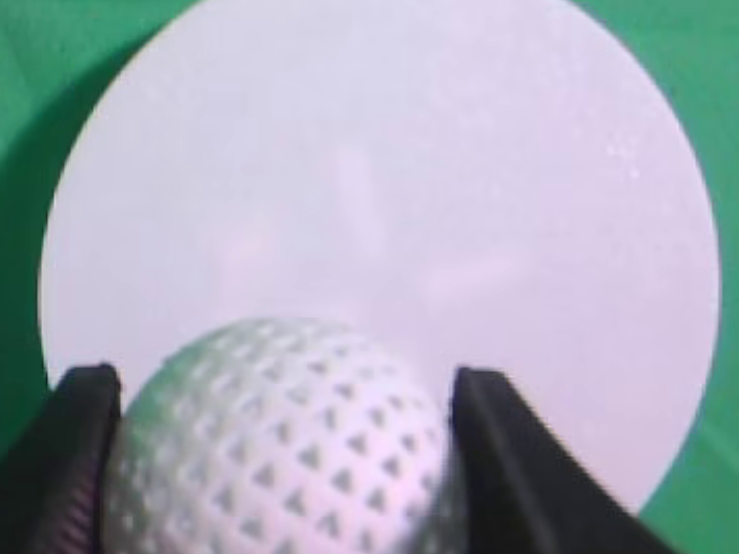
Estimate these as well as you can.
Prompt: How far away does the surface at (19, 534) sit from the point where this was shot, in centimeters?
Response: 8.2 cm

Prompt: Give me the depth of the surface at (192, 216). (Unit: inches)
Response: 7.0 in

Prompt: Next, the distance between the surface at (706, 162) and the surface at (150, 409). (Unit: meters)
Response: 0.124 m

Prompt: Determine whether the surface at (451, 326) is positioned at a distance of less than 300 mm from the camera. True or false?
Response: true

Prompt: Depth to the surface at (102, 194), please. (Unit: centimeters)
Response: 17.5 cm

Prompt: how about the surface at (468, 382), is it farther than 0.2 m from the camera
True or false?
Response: false

